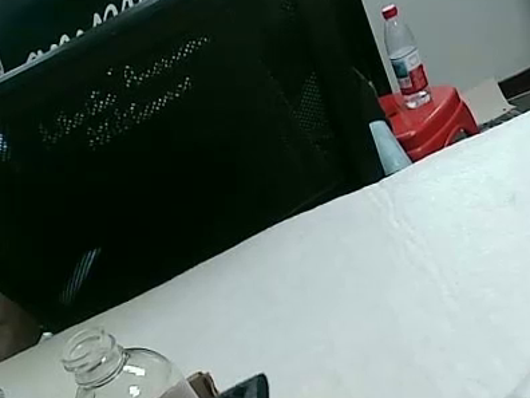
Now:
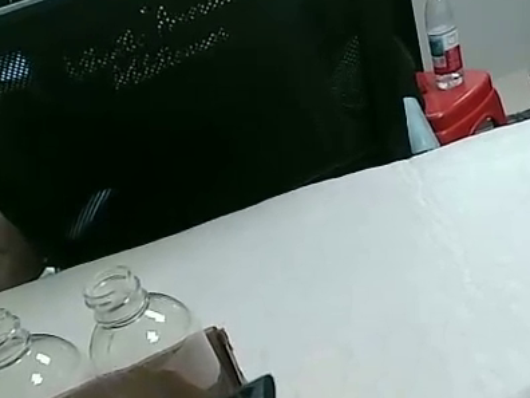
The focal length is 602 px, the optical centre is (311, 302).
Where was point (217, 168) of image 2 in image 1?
[197, 214]
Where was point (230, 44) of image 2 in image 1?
[194, 96]
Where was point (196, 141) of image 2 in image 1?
[173, 192]
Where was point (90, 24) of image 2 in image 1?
[55, 95]
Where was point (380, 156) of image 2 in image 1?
[353, 182]
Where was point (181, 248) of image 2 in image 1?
[167, 298]
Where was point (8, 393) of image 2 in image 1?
out of view
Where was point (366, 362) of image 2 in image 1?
[355, 388]
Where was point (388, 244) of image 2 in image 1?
[366, 269]
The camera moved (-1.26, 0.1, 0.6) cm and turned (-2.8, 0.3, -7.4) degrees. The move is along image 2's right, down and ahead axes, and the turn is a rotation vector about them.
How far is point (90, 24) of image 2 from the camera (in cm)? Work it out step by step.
In image 1: (55, 95)
Lens distortion: small
Without the rotation = (55, 95) rotated by (2.8, -0.3, 7.4) degrees = (78, 29)
Disparity in x = 78 − 90 = -12 px
Pixels from centre = 78 − 311 = -233 px
Depth = (focal length × move right − pixels from centre × move ahead) ÷ disparity = (602 × (-1.26) − (-233) × 0.6) ÷ (-12) = (-758.52 − (-139.8)) ÷ (-12) = -618.72 ÷ (-12) = 51.6 cm
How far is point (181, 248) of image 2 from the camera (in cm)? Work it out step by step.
In image 1: (167, 298)
Lens distortion: small
Without the rotation = (167, 298) rotated by (2.8, -0.3, 7.4) degrees = (167, 250)
Disparity in x = 167 − 181 = -14 px
Pixels from centre = 167 − 311 = -144 px
Depth = (focal length × move right − pixels from centre × move ahead) ÷ disparity = (602 × (-1.26) − (-144) × 0.6) ÷ (-14) = (-758.52 − (-86.4)) ÷ (-14) = -672.12 ÷ (-14) = 48.0 cm
